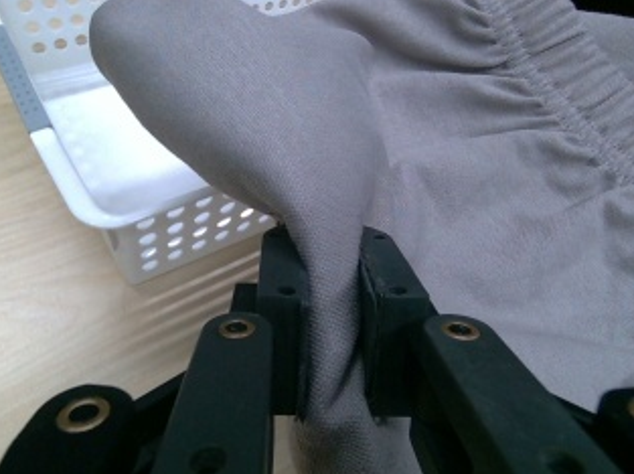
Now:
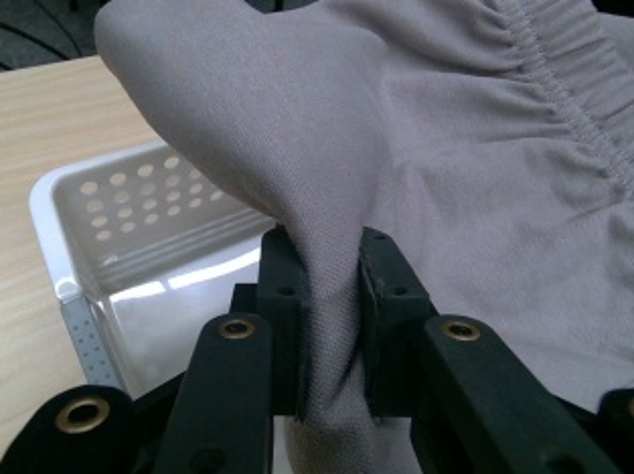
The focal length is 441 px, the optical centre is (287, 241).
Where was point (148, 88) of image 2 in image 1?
moved
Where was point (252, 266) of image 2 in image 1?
hidden
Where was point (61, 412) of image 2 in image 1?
on the gripper
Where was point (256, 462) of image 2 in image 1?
on the gripper
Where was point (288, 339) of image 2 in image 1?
on the gripper
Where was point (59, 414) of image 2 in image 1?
on the gripper
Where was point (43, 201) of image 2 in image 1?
out of view
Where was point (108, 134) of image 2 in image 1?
out of view
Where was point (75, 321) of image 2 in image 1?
out of view
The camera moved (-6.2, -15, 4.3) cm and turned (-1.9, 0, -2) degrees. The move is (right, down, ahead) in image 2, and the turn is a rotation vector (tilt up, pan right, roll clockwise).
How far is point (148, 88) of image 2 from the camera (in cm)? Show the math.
Match in image 1: it moved, so can't triangulate
Depth by eye ≈ 10.0 cm
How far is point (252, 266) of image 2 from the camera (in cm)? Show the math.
Match in image 1: hidden, so can't triangulate
Depth by eye ≈ 29.6 cm
